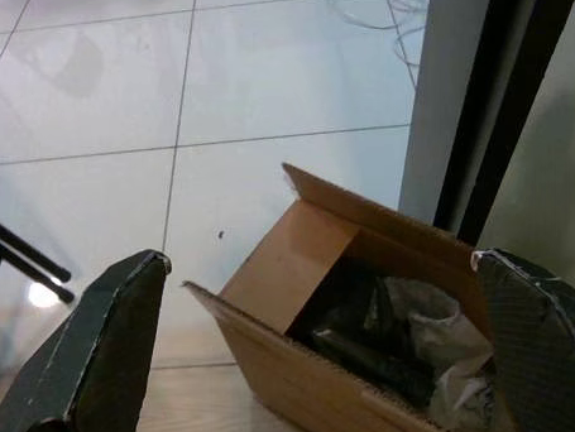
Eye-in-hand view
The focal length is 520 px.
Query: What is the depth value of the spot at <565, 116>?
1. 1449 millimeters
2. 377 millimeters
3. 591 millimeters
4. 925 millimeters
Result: 2
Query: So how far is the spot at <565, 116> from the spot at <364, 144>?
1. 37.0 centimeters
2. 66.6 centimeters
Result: 2
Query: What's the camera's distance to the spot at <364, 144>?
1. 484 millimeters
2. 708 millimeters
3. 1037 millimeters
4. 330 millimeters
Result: 3
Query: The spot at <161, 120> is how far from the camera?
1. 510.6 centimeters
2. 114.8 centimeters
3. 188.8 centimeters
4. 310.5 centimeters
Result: 2
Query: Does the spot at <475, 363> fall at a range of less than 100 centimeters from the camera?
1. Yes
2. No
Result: 1
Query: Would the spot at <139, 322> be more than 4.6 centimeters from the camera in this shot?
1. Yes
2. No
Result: 1
